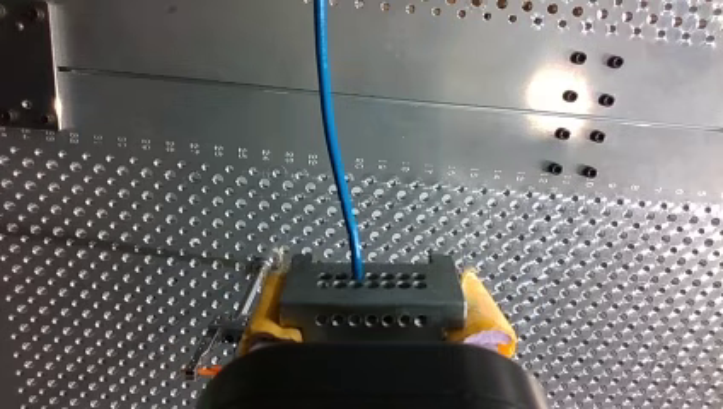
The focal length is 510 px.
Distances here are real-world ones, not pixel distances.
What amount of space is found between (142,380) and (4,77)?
0.296 meters

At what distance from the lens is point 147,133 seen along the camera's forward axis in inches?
16.95

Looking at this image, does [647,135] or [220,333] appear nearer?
[220,333]

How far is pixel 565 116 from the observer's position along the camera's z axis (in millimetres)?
429

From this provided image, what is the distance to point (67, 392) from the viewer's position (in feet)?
1.669

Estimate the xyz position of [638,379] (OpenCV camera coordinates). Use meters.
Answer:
(0.271, 0.158, 0.509)

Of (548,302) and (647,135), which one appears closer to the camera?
(647,135)

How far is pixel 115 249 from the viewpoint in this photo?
0.462 metres

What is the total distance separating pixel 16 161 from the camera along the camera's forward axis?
1.432 feet

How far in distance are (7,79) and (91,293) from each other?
0.640ft

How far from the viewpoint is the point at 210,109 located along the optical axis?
42.5cm

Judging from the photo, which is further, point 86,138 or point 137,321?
point 137,321

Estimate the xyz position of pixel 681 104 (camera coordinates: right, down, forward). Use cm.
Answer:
(26.2, -9.4, 42.6)

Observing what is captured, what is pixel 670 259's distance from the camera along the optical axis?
0.469 metres

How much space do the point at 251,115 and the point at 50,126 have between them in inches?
6.49

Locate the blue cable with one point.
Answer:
[335, 145]

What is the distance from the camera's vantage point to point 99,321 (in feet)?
1.587

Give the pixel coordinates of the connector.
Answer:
[370, 305]
